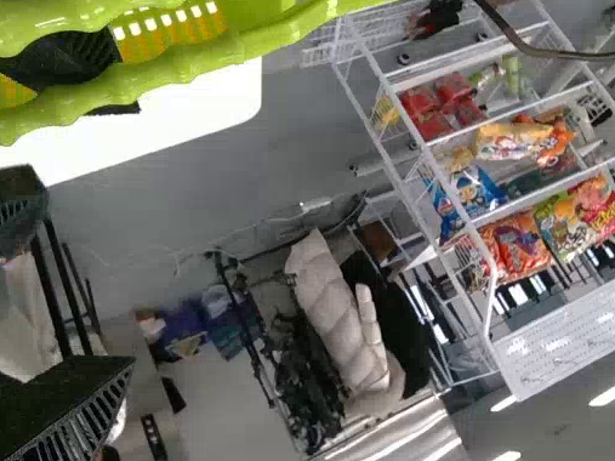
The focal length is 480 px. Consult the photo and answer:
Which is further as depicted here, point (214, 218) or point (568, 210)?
point (214, 218)

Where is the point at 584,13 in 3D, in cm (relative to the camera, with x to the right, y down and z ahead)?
(150.5, -118.0, 258.1)

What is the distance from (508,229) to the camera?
5.228 feet

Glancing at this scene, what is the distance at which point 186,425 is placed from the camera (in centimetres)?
451.5

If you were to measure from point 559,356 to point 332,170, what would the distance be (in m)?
1.85

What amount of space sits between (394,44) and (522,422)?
230.75 inches

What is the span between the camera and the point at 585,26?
271.5cm

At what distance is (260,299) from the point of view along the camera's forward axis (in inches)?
129.92

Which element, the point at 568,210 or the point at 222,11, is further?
the point at 568,210

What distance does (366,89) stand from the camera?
7.519 ft

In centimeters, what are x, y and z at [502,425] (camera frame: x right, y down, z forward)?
(265.4, 265.0, 641.7)

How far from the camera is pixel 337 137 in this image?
2.72 meters

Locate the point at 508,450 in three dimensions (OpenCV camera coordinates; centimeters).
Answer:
(236.5, 259.0, 553.8)

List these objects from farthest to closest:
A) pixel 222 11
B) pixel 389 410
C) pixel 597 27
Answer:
pixel 389 410 > pixel 597 27 > pixel 222 11

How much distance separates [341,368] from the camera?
338.6 cm

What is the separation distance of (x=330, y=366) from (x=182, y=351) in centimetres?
160.8

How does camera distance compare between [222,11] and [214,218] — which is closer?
[222,11]

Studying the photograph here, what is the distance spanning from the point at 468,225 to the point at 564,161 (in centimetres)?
68.4

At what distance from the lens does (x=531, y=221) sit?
1.61 m

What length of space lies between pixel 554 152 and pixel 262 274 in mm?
2421

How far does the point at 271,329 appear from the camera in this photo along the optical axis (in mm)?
3193

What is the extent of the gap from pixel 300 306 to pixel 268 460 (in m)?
1.83

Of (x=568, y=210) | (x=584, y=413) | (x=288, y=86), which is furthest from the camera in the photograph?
(x=584, y=413)
